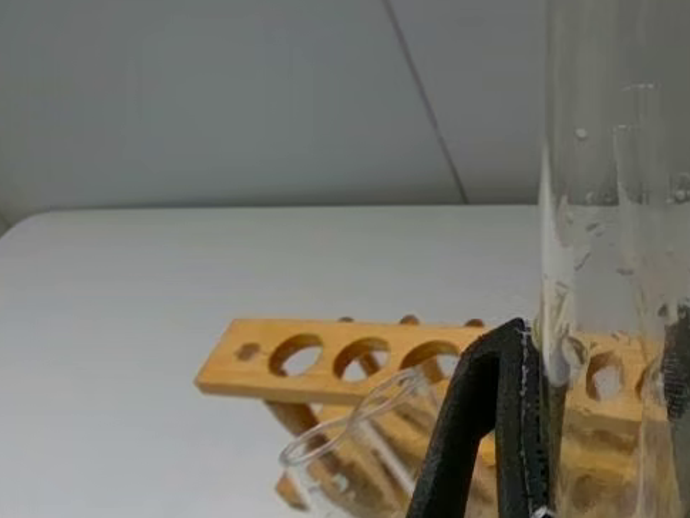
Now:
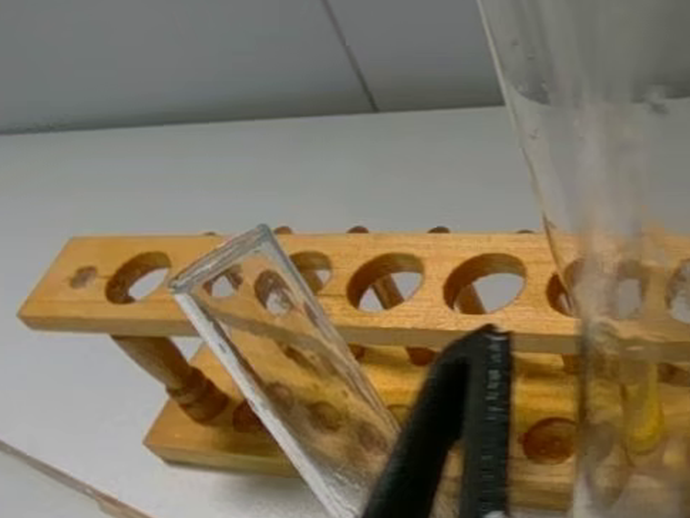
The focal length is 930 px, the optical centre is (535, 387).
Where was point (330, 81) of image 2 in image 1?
[428, 176]
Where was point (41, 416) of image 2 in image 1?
[179, 461]
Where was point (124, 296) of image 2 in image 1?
[280, 369]
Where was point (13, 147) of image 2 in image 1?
[140, 219]
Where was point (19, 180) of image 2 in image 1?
[147, 249]
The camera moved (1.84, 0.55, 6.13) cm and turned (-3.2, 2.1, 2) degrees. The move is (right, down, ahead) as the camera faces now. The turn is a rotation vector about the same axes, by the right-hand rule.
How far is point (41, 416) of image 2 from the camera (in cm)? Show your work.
Match in image 1: (179, 461)
Lens distortion: small
With the camera's turn undone = (179, 461) rotated by (3.2, -2.1, -2) degrees = (143, 423)
Disparity in x = 143 - 41 = 102 px
Pixels from centre = 143 - 535 = -392 px
Depth = (focal length * move right - pixels from centre * move ahead) / disparity = (930 * 1.84 - (-392) * 6.13) / 102 = (1711.2 - (-2402.96)) / 102 = 4114.16 / 102 = 40.3 cm
